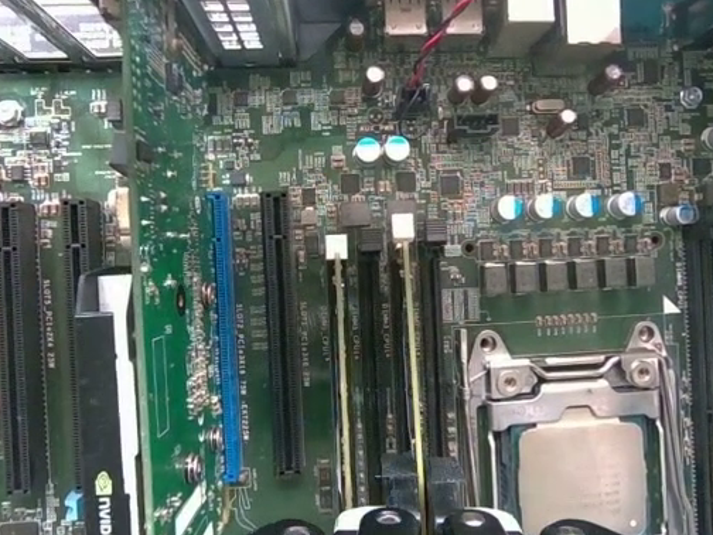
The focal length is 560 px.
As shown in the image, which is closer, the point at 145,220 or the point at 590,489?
the point at 145,220

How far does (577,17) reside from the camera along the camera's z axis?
16.0 cm

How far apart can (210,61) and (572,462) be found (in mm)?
174

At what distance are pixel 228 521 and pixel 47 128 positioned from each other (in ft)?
0.459

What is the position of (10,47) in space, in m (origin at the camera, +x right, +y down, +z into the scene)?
(-0.102, -0.065, 0.170)

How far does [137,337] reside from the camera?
0.374ft

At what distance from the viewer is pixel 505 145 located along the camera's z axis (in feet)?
0.618

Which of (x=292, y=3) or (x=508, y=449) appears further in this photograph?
(x=508, y=449)

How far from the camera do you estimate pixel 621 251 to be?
18.9cm

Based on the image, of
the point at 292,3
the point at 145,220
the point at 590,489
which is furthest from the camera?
the point at 590,489

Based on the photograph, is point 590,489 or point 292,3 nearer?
point 292,3

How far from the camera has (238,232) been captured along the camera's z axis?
18.6cm

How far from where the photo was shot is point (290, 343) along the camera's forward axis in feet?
0.583

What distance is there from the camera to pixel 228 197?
18.5 centimetres

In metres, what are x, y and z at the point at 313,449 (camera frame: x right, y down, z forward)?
(-0.014, 0.060, 0.186)

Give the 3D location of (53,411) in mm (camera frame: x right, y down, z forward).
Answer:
(-97, 46, 183)

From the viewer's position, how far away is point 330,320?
18.5cm

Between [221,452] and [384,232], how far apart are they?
0.277 ft

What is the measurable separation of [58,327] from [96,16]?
0.314ft

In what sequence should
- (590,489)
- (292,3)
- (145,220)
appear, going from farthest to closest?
1. (590,489)
2. (292,3)
3. (145,220)

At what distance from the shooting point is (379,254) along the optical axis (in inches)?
6.87

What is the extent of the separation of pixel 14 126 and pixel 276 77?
0.279ft

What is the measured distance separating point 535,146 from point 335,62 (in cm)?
7.3
